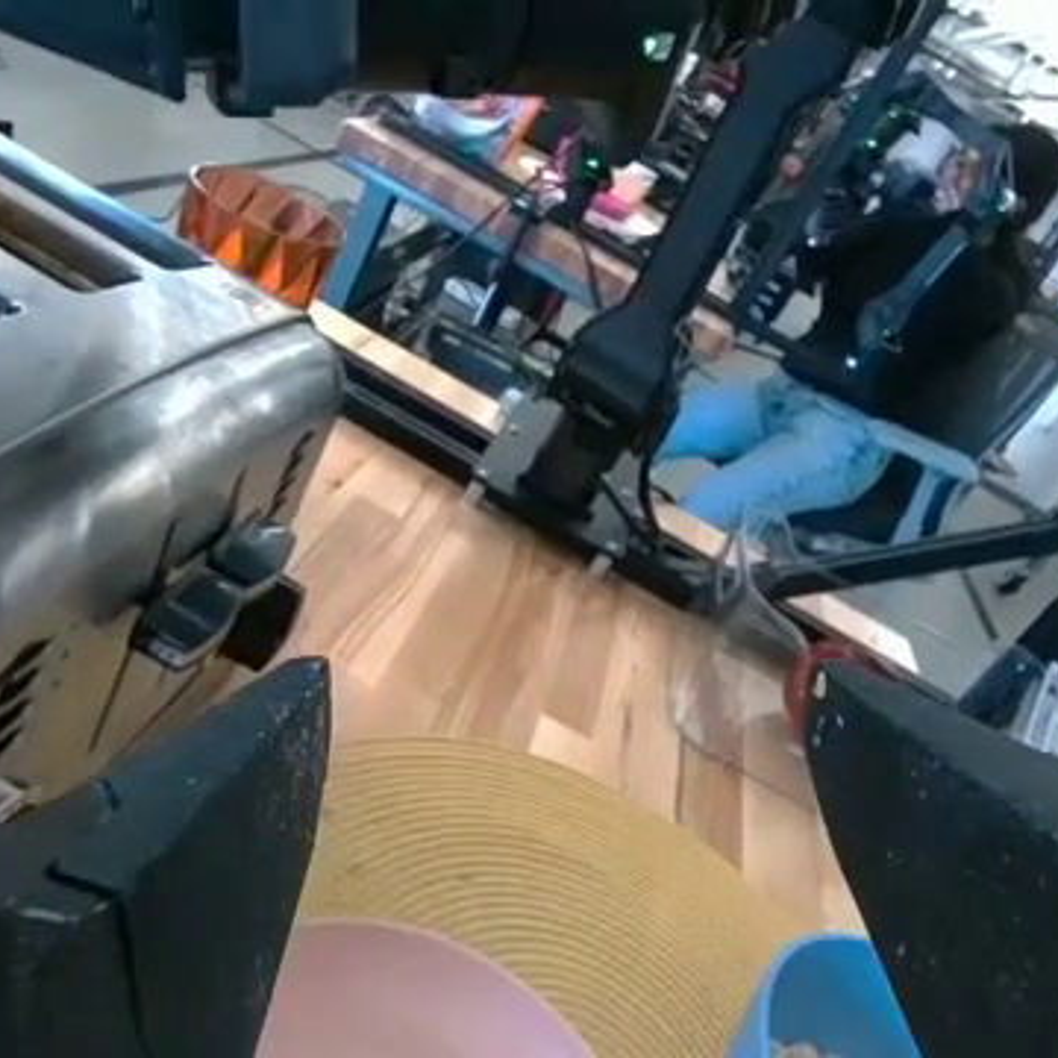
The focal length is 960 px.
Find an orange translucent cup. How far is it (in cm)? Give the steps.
Location: (257, 221)
Opposite edges: (187, 191), (329, 262)
Apparent size = √((329 - 187)² + (262 - 191)²) = 159 px
Real size ≈ 8.4 cm
Distance from the camera = focal length × real size / apparent size = 960 × 8.4 / 159 = 50.7 cm
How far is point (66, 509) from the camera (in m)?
0.218
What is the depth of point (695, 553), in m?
0.771
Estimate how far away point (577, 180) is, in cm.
200.1
